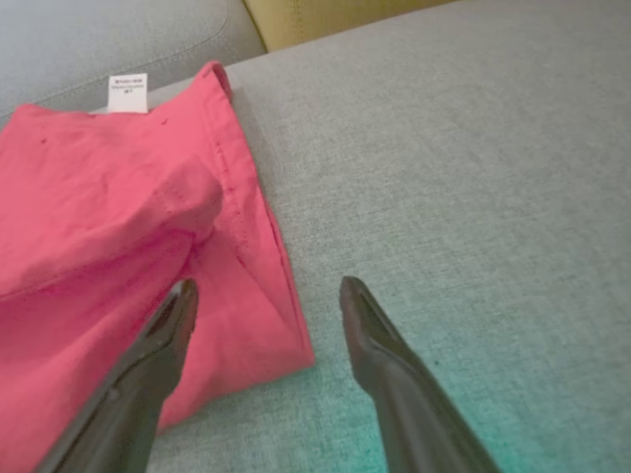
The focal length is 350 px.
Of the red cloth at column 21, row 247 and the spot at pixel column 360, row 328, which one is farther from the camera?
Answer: The red cloth at column 21, row 247, I'd say.
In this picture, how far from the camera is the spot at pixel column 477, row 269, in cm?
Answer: About 13.2 centimeters from the camera.
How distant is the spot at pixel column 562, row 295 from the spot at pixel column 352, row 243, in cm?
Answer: Close to 7.0 centimeters.
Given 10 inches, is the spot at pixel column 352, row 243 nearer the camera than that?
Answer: Yes.
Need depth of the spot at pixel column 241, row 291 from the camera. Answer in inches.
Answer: Estimated at 4.6 inches.
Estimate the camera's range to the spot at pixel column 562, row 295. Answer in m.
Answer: 0.125 meters or so.
